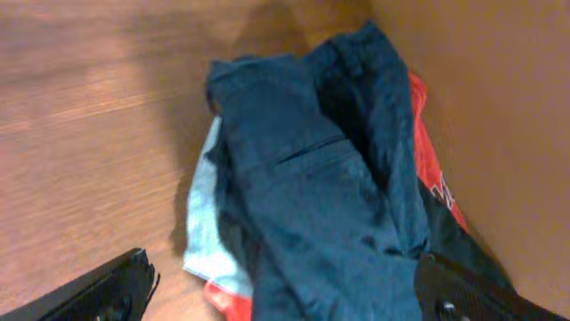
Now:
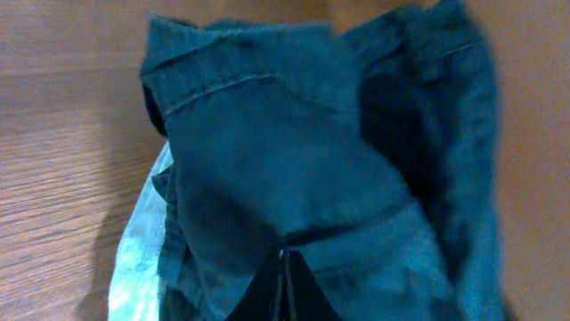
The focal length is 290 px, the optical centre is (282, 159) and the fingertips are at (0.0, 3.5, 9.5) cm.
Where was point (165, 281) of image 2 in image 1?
[218, 207]
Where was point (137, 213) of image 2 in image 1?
[196, 178]
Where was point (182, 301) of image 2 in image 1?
[228, 217]
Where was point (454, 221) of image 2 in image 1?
[379, 153]
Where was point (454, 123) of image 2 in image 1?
[372, 98]
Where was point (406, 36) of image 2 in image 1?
[340, 52]
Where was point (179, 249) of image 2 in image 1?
[223, 186]
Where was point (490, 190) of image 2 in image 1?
[400, 134]
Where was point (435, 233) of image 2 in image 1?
[362, 157]
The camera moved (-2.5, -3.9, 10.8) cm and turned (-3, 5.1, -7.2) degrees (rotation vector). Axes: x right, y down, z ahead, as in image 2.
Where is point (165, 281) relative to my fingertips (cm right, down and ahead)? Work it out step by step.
Same point in image 1: (218, 207)
Lens distortion: small
Without the rotation = (218, 207) rotated by (3, -5.1, 7.2) degrees = (186, 182)
Shift in y = 182 − 281 = -99 px
Pixels from centre = 182 − 159 = 23 px
Depth = (focal length × move down − pixels from centre × move ahead) / shift = (290 × (-3.9) − 23 × 10.8) / (-99) = (-1131 − 248.4) / (-99) = -1379.4 / (-99) = 13.9 cm
Right of the camera = (x − centre x) × depth / focal length = (165 − 282) × 13.9 / 290 = -5.6 cm
Down from the camera = (y − centre y) × depth / focal length = (281 − 159) × 13.9 / 290 = 5.8 cm
From the fingertips = (right, down, depth) − fingertips = (-5.6, 5.8, 13.9) − (0.0, 3.5, 9.5) = (-5.6, 2.3, 4.4) cm
Would closing now pinch that exact spot? no
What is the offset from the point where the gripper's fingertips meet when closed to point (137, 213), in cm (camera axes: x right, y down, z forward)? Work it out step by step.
Same point in image 1: (196, 178)
Lens distortion: small
Without the rotation = (196, 178) rotated by (3, -5.1, 7.2) degrees = (166, 150)
Shift in y = 150 − 213 = -63 px
Pixels from centre = 150 − 159 = -9 px
Depth = (focal length × move down − pixels from centre × move ahead) / shift = (290 × (-3.9) − (-9) × 10.8) / (-63) = (-1131 − (-97.2)) / (-63) = -1033.8 / (-63) = 16.4 cm
Right of the camera = (x − centre x) × depth / focal length = (137 − 282) × 16.4 / 290 = -8.2 cm
Down from the camera = (y − centre y) × depth / focal length = (213 − 159) × 16.4 / 290 = 3.1 cm
From the fingertips = (right, down, depth) − fingertips = (-8.2, 3.1, 16.4) − (0.0, 3.5, 9.5) = (-8.2, -0.4, 6.9) cm
Would closing now pinch that exact spot? no
